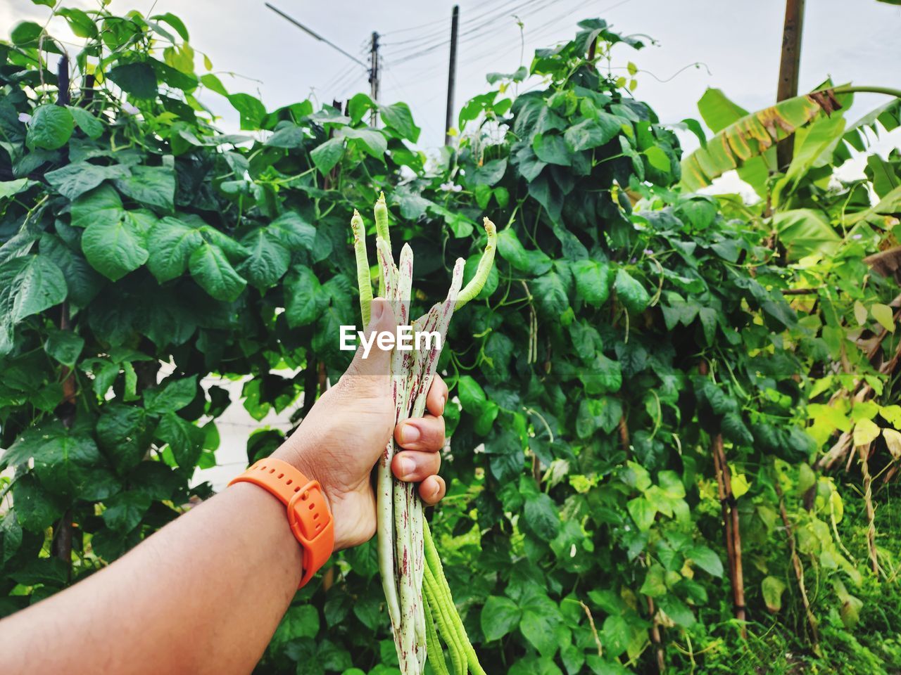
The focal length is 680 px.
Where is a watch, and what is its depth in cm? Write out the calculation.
Position in the image: (298, 508)
Edge pixels: (267, 458), (328, 558)
Apparent size = sqrt((328 - 267)^2 + (558 - 458)^2) = 117 px
Physical size: about 6.6 cm
Distance from the camera = focal length * physical size / apparent size = 680 * 6.6 / 117 = 38.4 cm
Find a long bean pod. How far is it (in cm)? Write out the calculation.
Position in the image: (361, 266)
Edge pixels: (355, 209), (367, 325)
Apparent size = sqrt((367 - 355)^2 + (325 - 209)^2) = 117 px
Physical size: about 6.3 cm
Distance from the camera = focal length * physical size / apparent size = 680 * 6.3 / 117 = 36.6 cm
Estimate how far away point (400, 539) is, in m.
0.382
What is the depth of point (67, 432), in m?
0.558
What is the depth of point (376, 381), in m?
0.417
